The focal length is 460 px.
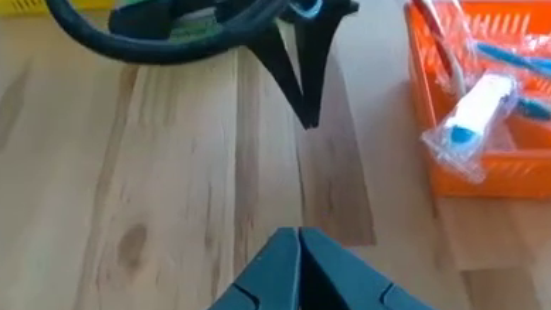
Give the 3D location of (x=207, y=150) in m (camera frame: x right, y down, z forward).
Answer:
(-0.050, -0.003, 0.338)

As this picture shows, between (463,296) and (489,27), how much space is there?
206mm

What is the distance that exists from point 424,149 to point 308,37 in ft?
0.43

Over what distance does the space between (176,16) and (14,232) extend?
0.599 feet

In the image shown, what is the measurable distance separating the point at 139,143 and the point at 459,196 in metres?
0.23

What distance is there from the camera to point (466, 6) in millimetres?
344

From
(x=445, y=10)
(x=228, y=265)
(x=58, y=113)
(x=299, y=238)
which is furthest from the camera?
(x=58, y=113)

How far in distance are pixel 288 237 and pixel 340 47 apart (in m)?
0.34

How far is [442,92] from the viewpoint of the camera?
32.0 cm

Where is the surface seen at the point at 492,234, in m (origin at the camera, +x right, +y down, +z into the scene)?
(0.132, 0.048, 0.282)

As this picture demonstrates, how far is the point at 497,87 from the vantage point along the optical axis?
0.28 m

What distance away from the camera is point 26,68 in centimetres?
41.4

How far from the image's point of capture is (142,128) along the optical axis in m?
0.36

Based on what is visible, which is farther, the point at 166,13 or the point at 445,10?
the point at 445,10

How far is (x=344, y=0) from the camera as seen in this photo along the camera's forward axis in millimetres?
232

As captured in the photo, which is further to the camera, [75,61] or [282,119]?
[75,61]

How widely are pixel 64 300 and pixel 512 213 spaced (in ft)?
0.92

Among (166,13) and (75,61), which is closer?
(166,13)

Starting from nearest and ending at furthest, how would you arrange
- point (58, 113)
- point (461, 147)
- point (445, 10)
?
1. point (461, 147)
2. point (445, 10)
3. point (58, 113)

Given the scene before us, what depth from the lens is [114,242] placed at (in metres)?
0.29

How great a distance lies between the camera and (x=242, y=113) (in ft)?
1.18

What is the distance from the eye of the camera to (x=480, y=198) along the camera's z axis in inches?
11.76

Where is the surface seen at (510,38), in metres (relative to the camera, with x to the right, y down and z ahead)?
(0.174, -0.086, 0.347)
